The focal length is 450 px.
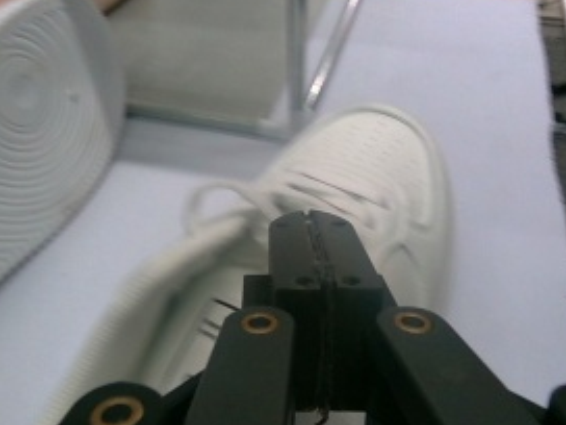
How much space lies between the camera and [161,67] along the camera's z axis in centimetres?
37.3

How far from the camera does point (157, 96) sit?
0.35 metres

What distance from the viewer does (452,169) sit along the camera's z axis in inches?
11.24

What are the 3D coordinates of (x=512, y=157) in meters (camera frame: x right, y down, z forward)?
(0.144, -0.035, 0.290)

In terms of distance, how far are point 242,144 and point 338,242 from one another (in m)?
0.23

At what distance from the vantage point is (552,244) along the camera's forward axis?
9.68 inches

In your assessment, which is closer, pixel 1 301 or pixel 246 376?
pixel 246 376

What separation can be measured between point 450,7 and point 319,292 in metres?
0.42

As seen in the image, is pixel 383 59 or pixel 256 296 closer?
pixel 256 296

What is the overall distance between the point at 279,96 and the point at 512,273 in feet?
0.65

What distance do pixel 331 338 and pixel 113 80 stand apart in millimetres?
266

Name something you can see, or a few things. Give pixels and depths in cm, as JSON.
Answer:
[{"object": "sneaker", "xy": [369, 169], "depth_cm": 19.8}]

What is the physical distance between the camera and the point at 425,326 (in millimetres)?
72

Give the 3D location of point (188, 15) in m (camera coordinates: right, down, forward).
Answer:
(-0.090, -0.186, 0.427)

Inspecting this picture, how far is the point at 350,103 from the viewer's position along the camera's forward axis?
1.095ft

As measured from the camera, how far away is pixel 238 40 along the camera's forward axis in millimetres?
394

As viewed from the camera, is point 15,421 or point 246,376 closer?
point 246,376

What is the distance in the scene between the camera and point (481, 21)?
39.7 centimetres
